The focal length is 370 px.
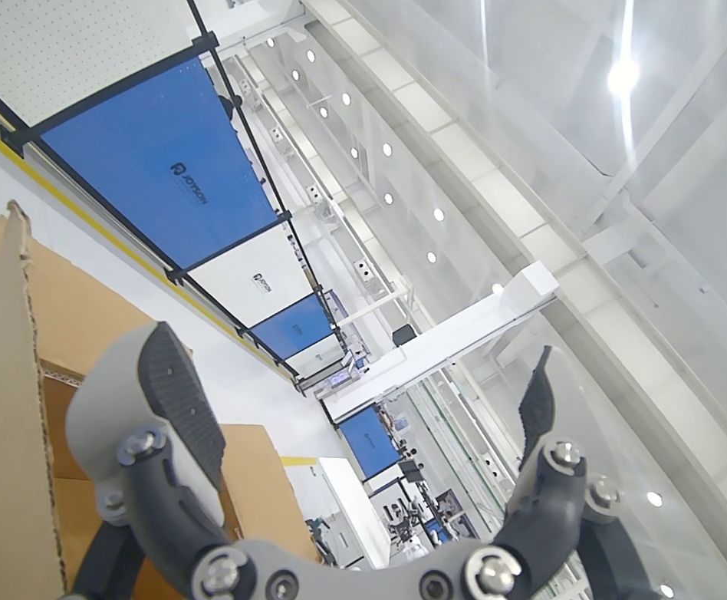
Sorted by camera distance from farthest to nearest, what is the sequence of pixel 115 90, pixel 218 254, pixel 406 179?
pixel 406 179 → pixel 218 254 → pixel 115 90

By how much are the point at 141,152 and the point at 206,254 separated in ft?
3.52

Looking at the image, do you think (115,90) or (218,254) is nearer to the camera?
(115,90)

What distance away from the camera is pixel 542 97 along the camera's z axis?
763.5 cm

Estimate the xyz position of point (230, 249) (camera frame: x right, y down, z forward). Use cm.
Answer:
(-117.4, -44.6, 326.6)

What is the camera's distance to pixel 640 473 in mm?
7494

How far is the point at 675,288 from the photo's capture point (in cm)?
718.0

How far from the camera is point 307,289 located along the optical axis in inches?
172.09

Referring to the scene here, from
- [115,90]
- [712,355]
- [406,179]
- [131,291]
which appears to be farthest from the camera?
[406,179]

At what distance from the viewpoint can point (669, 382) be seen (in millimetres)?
7079

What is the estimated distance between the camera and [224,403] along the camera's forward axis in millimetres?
2853

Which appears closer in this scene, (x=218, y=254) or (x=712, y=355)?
(x=218, y=254)

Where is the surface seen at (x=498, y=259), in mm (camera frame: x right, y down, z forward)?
(3103, -916, 8493)

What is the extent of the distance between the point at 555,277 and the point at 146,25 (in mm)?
7818

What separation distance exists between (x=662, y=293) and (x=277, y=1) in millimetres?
12132

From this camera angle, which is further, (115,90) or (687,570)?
(687,570)

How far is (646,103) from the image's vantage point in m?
6.30

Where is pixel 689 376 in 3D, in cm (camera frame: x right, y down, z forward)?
(659.7, 152.5, 702.4)

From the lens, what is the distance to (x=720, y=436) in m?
6.72

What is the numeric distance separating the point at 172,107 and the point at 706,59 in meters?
7.38

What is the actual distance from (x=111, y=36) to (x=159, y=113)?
1.403ft

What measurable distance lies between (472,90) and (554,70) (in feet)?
6.02

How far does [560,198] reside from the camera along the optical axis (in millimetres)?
8025
